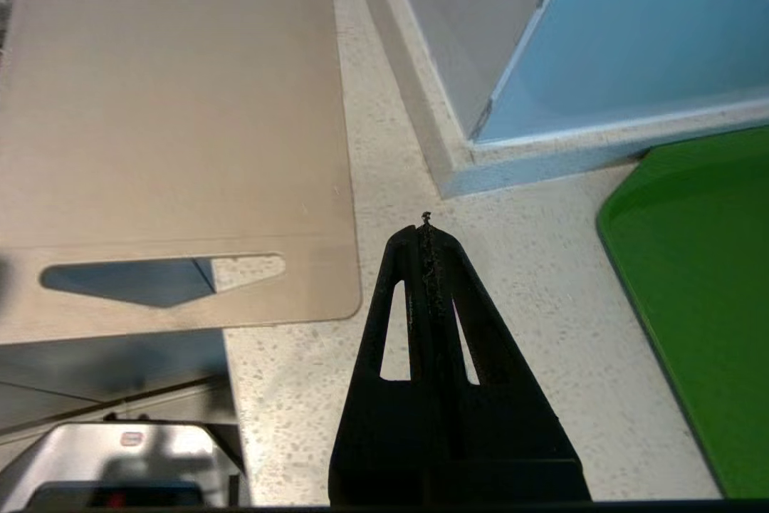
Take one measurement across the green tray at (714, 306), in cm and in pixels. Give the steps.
Actual size ≈ 24.6 cm
Edge pixels: (714, 136), (714, 474)
Apparent size = 474 − 136 = 338 px
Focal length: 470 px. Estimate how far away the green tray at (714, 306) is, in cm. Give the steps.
Depth = focal length × actual size ÷ apparent size = 470 × 24.6 ÷ 338 = 34.2 cm
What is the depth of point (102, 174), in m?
0.316
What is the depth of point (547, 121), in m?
0.306
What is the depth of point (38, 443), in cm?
77.4
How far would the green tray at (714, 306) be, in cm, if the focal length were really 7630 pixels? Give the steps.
Depth = focal length × actual size ÷ apparent size = 7630 × 24.6 ÷ 338 = 555.3 cm
